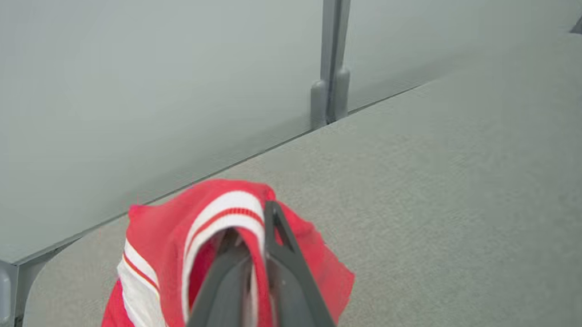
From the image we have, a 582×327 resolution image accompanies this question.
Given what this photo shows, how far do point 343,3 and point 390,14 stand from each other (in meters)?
0.133

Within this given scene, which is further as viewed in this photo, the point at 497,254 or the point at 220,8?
the point at 220,8

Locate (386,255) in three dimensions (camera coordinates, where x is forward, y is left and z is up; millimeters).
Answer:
(327, -107, -105)

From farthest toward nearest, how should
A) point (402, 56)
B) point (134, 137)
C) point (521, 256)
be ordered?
point (402, 56)
point (134, 137)
point (521, 256)

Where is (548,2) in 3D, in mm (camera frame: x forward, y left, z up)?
(831, -733, 459)

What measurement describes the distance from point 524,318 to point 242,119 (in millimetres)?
558

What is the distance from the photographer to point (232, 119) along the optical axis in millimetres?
632

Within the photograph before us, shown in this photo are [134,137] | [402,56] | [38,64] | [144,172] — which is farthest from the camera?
[402,56]

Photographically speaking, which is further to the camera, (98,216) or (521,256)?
(98,216)

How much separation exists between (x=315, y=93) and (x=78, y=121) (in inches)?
19.74

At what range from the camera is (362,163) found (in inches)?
16.44

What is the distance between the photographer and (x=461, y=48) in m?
0.824

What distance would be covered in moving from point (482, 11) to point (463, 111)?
451mm

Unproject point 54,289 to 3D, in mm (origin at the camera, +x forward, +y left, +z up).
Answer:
(327, 306, -164)

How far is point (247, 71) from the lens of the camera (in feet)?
1.839

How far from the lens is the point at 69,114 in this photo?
450 millimetres

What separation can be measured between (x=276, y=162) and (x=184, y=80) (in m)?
0.244

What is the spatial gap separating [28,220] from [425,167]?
79.6 centimetres

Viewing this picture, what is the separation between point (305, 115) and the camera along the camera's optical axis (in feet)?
2.422

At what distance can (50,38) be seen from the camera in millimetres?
363

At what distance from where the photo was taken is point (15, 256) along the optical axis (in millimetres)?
619

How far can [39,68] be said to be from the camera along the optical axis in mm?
380

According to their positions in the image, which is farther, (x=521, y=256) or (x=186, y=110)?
(x=186, y=110)
